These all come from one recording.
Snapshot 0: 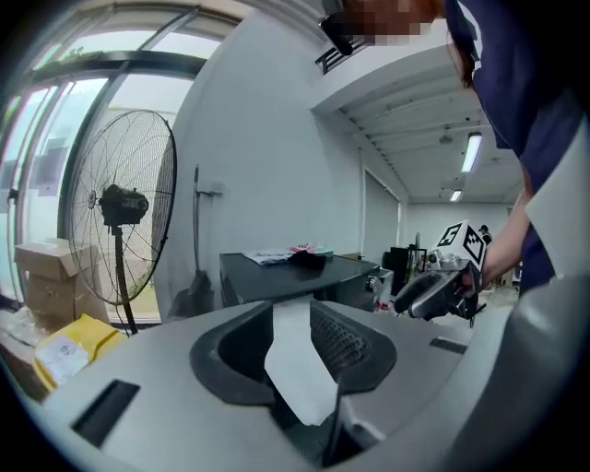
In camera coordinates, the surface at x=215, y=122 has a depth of 0.78m.
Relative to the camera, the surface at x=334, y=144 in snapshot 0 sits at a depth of 1.73m.
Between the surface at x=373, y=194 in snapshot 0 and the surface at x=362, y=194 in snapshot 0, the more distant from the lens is the surface at x=373, y=194 in snapshot 0.
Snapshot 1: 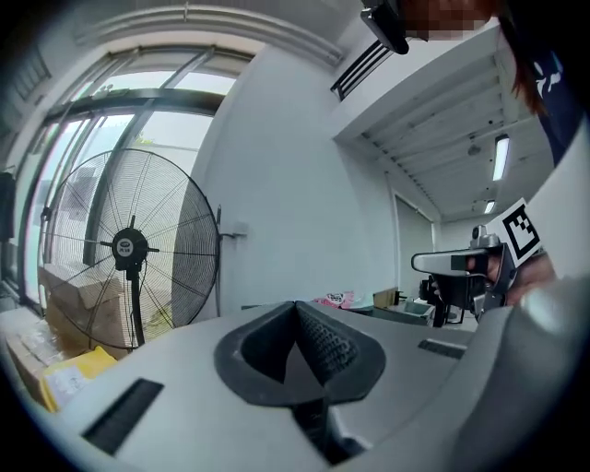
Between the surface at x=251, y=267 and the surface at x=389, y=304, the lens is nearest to the surface at x=251, y=267.
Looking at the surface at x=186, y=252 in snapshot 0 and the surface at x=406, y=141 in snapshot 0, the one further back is the surface at x=406, y=141 in snapshot 0.
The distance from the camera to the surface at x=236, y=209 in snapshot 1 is 0.87m.
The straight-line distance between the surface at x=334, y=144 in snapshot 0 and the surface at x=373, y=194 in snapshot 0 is 1.87m.
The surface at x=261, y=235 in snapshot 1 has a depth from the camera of 0.93m.
